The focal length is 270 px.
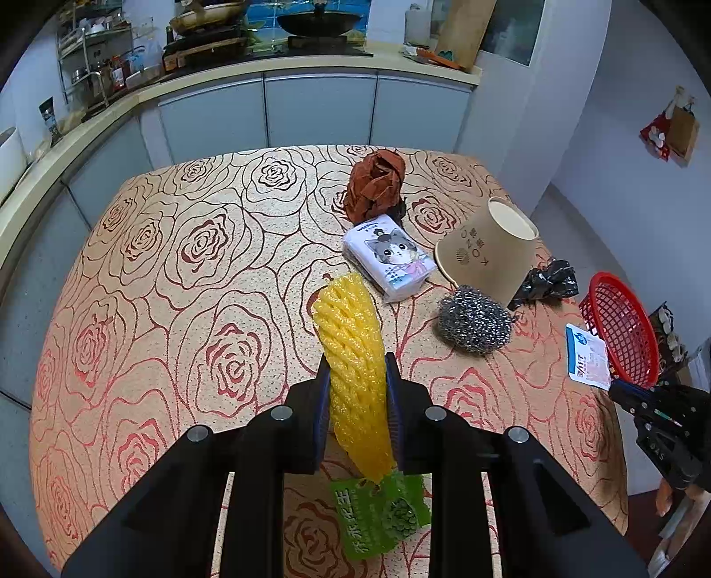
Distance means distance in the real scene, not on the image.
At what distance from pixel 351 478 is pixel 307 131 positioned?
953 mm

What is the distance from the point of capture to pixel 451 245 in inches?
9.32

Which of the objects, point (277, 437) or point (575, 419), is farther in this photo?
point (575, 419)

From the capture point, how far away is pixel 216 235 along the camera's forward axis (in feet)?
0.860

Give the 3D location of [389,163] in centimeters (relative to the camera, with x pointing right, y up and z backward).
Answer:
(3.0, 11.2, -21.3)

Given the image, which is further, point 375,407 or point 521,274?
point 521,274

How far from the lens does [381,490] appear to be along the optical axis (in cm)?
13.4

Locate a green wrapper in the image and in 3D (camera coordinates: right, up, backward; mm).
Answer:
(378, 516), at (14, -132, -124)

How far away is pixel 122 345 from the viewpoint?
18.2 centimetres

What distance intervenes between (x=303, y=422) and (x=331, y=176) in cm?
32.8

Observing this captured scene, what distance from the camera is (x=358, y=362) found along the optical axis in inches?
4.31

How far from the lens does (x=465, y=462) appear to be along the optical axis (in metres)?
0.056

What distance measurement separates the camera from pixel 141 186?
1.053 ft

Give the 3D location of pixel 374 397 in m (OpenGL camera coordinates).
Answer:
(0.008, -0.041, -0.105)

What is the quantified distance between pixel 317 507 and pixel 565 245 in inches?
76.35

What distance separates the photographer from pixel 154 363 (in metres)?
0.179

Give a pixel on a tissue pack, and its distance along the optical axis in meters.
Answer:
(391, 258), 0.222 meters

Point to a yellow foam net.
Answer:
(351, 356)

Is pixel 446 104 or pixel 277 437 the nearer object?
pixel 277 437

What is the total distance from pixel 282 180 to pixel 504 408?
35.4cm
